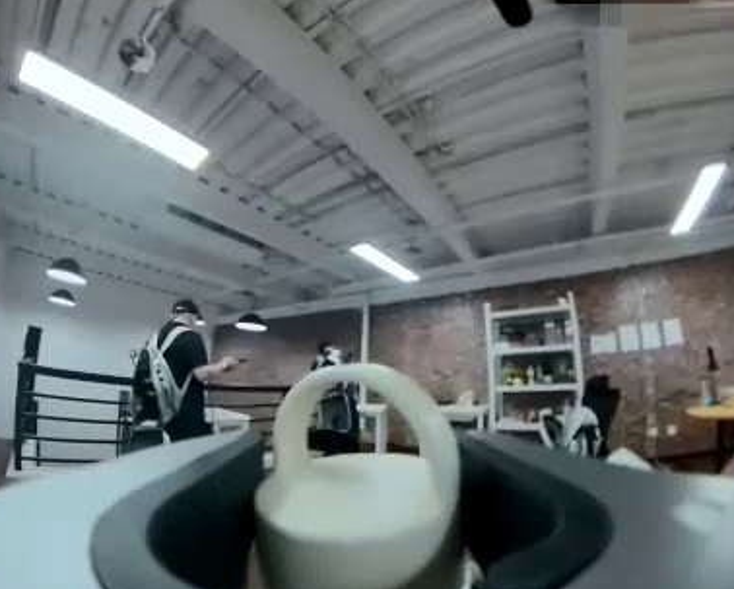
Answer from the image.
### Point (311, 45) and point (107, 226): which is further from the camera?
Point (107, 226)

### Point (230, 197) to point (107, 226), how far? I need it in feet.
About 6.6 feet

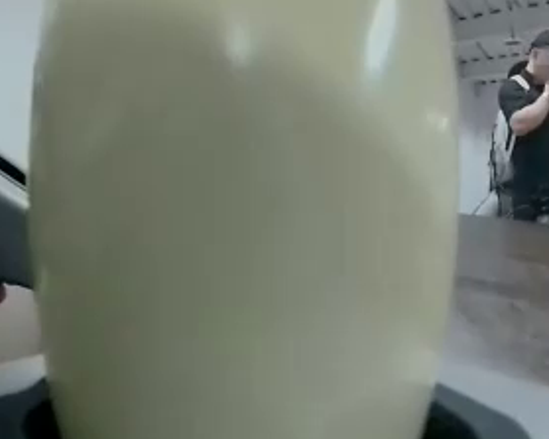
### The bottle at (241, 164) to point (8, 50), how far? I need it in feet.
About 6.0 feet

